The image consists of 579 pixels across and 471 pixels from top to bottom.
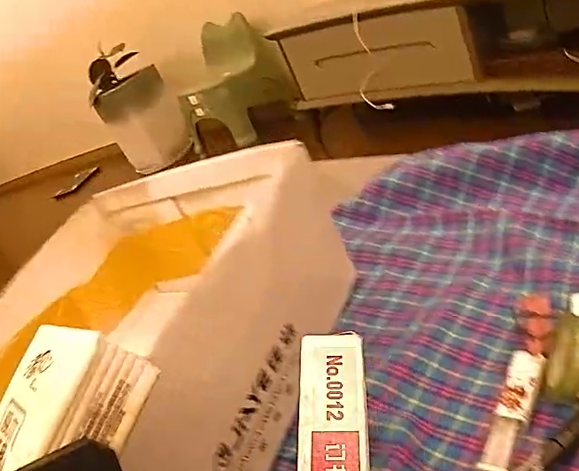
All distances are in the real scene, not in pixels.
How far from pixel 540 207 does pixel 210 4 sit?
203.1 centimetres

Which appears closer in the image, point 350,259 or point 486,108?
point 350,259

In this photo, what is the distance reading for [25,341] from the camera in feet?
1.32

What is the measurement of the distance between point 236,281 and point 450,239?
20.0 centimetres

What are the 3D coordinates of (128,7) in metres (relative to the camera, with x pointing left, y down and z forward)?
(0.740, -1.098, 2.319)

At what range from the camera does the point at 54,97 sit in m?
3.02

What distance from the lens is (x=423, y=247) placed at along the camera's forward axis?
0.42 meters

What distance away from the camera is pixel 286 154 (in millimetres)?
358

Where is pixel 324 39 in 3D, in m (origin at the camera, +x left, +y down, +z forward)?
(-0.096, -0.614, 1.613)

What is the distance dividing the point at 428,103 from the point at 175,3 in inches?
45.62

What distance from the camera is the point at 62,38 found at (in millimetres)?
2649

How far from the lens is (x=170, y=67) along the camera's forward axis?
8.034 feet

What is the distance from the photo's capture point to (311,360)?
12.1 cm

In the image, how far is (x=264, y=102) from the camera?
214.0 centimetres

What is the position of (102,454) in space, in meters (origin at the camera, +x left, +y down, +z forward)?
(0.050, 0.054, 0.127)

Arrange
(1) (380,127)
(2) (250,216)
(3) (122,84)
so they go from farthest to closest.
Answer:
1. (3) (122,84)
2. (1) (380,127)
3. (2) (250,216)

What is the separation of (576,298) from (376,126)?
1631 mm

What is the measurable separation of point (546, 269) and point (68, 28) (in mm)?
2857

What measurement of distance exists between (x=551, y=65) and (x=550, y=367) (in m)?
1.32

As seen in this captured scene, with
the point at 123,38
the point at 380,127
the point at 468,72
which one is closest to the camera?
the point at 468,72

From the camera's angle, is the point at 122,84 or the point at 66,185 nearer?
the point at 122,84

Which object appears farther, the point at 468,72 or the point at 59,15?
the point at 59,15

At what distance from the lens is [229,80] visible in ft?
6.52
